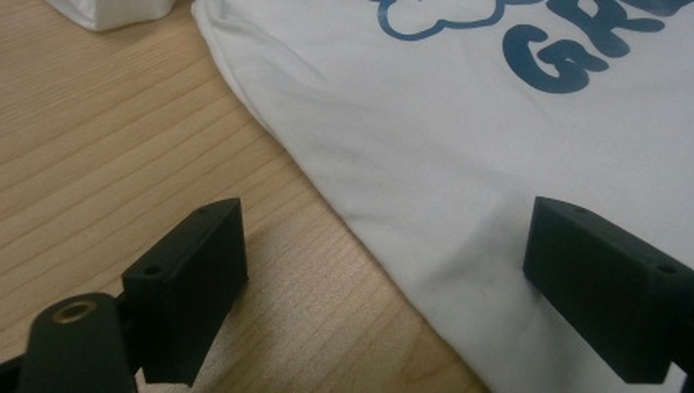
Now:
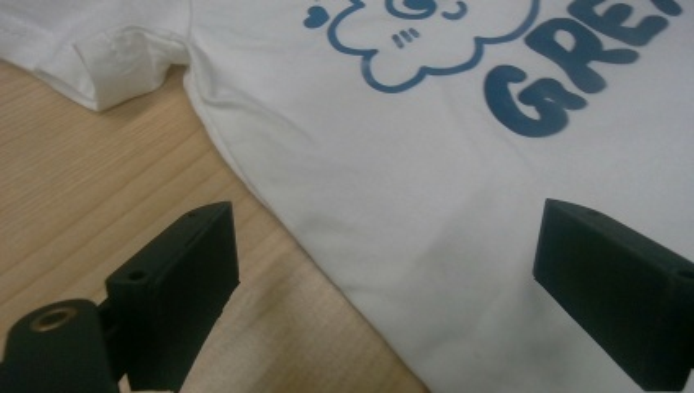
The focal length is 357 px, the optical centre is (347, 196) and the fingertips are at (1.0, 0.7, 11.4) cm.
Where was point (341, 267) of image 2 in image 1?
[344, 195]
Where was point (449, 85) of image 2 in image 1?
[467, 38]
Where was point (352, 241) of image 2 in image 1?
[358, 171]
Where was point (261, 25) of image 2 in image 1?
out of view
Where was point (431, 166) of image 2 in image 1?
[443, 110]
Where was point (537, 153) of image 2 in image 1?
[556, 107]
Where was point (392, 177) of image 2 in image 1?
[401, 117]
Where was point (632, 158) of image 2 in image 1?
[654, 120]
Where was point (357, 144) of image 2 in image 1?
[368, 84]
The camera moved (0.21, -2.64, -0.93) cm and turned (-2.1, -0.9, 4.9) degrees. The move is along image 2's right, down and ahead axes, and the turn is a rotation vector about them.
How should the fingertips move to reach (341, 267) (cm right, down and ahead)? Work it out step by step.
Match in image 1: (344, 195)
Lens distortion: small
Corrected for the turn = (344, 195) rotated by (2.1, 0.9, -4.9) degrees = (349, 182)
Parallax in y = 182 - 267 = -85 px
Pixels from centre = 182 - 196 = -14 px
Depth = (focal length * move down - pixels from centre * move ahead) / parallax = (357 * (-2.64) - (-14) * (-0.93)) / (-85) = (-942.48 - 13.02) / (-85) = -955.5 / (-85) = 11.2 cm
Right of the camera = (x - centre x) * depth / focal length = (341 - 347) * 11.2 / 357 = -0.2 cm
Down from the camera = (y - centre y) * depth / focal length = (267 - 196) * 11.2 / 357 = 2.2 cm
From the fingertips = (right, down, depth) - fingertips = (-0.2, 2.2, 11.2) - (1.0, 0.7, 11.4) = (-1.2, 1.5, -0.2) cm
Between the fingers? maybe
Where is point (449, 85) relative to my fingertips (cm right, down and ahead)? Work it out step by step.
Match in image 1: (467, 38)
Lens distortion: small
Corrected for the turn = (467, 38) rotated by (2.1, 0.9, -4.9) degrees = (461, 11)
Parallax in y = 11 - 85 = -74 px
Pixels from centre = 11 - 196 = -185 px
Depth = (focal length * move down - pixels from centre * move ahead) / parallax = (357 * (-2.64) - (-185) * (-0.93)) / (-74) = (-942.48 - 172.05) / (-74) = -1114.53 / (-74) = 15.1 cm
Right of the camera = (x - centre x) * depth / focal length = (449 - 347) * 15.1 / 357 = 4.3 cm
Down from the camera = (y - centre y) * depth / focal length = (85 - 196) * 15.1 / 357 = -4.7 cm
From the fingertips = (right, down, depth) - fingertips = (4.3, -4.7, 15.1) - (1.0, 0.7, 11.4) = (3.3, -5.4, 3.7) cm
Between the fingers? no
